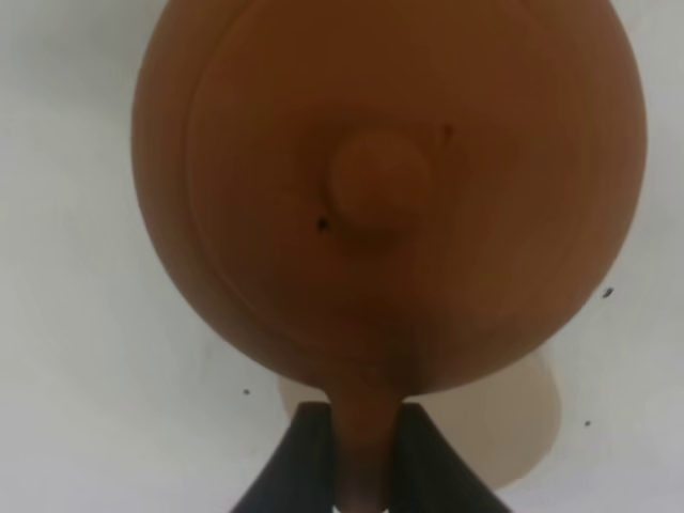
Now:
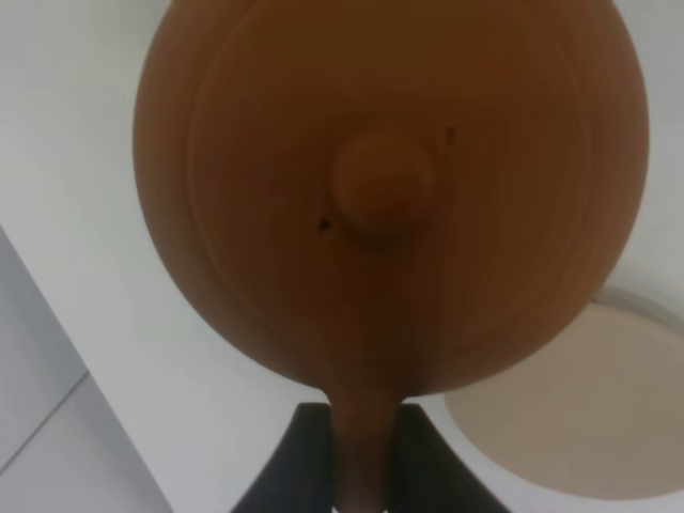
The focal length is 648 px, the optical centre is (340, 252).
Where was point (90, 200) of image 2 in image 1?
out of view
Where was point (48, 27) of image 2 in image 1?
out of view
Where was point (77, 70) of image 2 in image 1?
out of view
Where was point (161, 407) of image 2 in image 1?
out of view
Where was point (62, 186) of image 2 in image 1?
out of view
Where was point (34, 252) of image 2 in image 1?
out of view
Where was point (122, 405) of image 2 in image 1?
out of view
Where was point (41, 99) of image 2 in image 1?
out of view
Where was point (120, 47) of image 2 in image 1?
out of view
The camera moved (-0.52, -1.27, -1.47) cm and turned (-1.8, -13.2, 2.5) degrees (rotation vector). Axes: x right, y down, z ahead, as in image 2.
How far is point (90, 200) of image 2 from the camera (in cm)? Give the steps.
Same point in image 1: out of view, so can't triangulate
Depth by eye ≈ 24.8 cm
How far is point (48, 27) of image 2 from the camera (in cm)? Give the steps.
Same point in image 1: out of view, so can't triangulate
Depth by eye ≈ 20.8 cm
